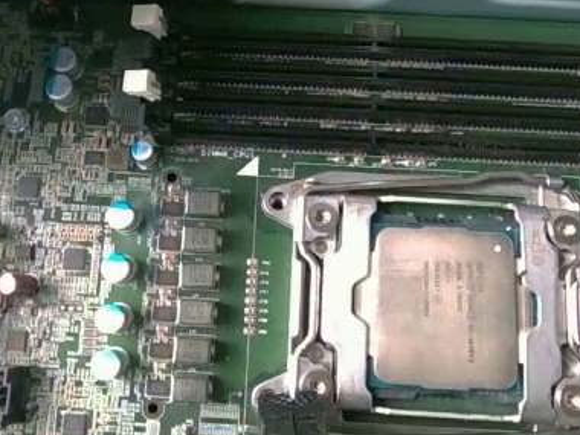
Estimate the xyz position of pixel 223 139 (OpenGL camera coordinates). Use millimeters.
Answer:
(-20, 23, -178)

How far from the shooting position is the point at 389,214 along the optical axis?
0.18 meters

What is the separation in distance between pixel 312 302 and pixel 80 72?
0.10 m

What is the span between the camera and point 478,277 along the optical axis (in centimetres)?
17.1

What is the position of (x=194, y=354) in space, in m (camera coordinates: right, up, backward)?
(-0.026, -0.037, -0.165)

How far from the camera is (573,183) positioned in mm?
184

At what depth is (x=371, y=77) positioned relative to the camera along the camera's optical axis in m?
0.18

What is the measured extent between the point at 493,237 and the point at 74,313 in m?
0.12

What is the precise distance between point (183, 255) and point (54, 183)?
4.5cm

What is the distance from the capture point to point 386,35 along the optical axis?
0.610 feet

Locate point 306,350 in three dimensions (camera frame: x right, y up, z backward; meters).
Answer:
(0.004, -0.036, -0.169)

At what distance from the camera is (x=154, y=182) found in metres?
0.18

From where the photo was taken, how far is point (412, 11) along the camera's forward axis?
0.19 metres

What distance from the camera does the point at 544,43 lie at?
18.9 centimetres

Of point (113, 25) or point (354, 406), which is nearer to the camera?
point (354, 406)

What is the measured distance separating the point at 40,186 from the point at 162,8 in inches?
2.67

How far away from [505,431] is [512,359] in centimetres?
2.0

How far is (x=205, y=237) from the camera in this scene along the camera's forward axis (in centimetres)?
17.1

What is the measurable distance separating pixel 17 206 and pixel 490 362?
0.14 meters
